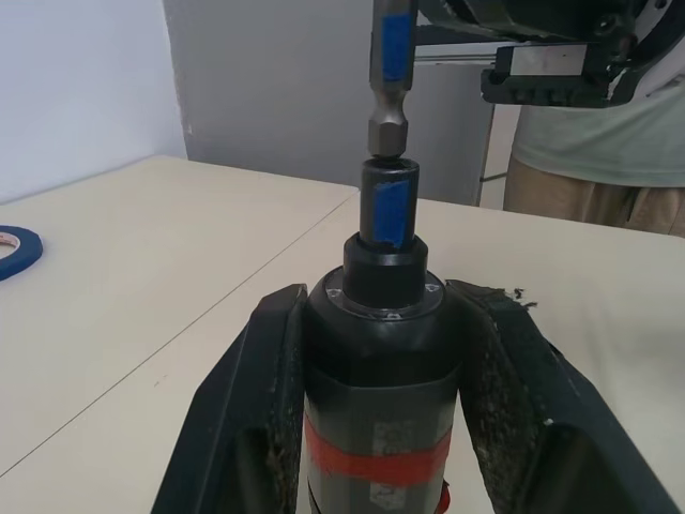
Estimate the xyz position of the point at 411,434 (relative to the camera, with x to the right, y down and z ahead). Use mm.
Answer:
(13, 34, 80)

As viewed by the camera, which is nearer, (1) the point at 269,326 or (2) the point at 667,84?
(1) the point at 269,326

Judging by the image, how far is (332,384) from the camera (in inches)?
3.11

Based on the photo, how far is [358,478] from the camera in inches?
3.35

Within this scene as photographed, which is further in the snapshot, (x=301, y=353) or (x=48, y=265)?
(x=48, y=265)

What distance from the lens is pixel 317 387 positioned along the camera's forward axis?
0.271 feet

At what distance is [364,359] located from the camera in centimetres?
7.4

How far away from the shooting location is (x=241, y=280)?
0.366 m

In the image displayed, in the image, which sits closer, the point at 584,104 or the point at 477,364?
the point at 477,364

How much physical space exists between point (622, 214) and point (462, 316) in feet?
3.209

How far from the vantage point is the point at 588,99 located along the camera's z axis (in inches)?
4.93

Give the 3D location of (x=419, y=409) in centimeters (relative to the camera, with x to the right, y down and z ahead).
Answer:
(1.4, 2.8, 7.8)

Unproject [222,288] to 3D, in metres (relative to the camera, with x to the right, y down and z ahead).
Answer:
(-0.100, 0.025, 0.353)

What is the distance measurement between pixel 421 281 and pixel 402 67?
38mm

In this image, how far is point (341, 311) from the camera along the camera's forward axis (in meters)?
0.080

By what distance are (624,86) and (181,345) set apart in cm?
27.8

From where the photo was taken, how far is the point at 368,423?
7.9 centimetres

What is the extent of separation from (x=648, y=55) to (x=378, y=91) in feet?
0.321

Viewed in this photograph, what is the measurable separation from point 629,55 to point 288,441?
0.454 ft

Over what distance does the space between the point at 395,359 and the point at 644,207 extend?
0.990 metres

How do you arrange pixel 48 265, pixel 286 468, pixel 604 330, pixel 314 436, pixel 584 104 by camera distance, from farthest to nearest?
1. pixel 48 265
2. pixel 604 330
3. pixel 584 104
4. pixel 314 436
5. pixel 286 468

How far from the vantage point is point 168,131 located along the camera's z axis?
0.741 m

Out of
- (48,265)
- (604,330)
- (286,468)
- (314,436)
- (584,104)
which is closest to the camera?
(286,468)
